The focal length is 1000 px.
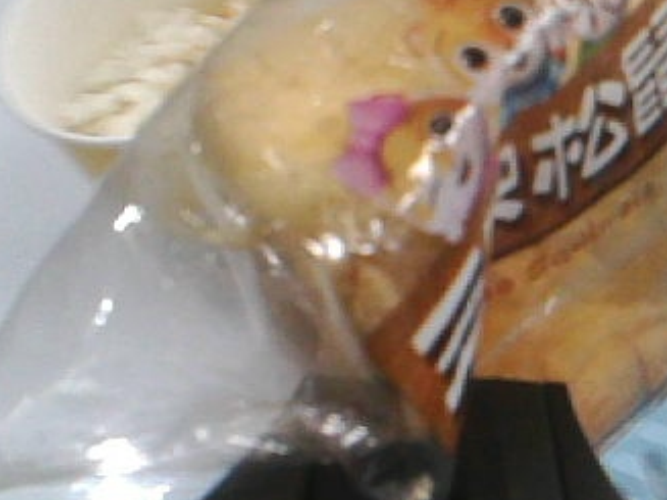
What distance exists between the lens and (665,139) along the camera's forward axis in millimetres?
127

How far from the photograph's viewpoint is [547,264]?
0.124m

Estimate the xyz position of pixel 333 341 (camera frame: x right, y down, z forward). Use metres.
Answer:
(0.000, 0.009, 0.098)

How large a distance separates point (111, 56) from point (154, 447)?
329mm

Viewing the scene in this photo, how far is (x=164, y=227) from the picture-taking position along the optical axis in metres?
0.118

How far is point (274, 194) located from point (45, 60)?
0.308 meters

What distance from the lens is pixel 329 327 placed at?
0.322 feet

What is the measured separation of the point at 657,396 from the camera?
0.154 meters

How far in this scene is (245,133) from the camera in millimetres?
107

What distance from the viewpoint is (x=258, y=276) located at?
4.10 inches

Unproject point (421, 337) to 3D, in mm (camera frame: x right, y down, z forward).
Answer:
(9, 9, 98)

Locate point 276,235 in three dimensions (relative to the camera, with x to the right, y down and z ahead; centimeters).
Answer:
(-0.6, -0.1, 10.2)

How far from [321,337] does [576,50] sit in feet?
0.147

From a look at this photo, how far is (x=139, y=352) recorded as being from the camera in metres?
0.120

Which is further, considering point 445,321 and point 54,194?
point 54,194

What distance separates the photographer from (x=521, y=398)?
4.26 inches

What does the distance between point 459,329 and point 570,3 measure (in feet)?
0.131

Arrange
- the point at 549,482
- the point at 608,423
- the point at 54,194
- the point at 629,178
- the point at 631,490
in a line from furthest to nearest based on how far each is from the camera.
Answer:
the point at 54,194 > the point at 631,490 > the point at 608,423 > the point at 629,178 > the point at 549,482

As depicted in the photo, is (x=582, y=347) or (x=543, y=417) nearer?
(x=543, y=417)

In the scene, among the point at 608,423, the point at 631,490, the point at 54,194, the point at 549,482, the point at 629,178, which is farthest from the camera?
the point at 54,194

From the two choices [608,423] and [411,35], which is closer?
[411,35]

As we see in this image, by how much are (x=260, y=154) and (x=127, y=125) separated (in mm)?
304

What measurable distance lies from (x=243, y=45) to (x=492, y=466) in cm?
5.5
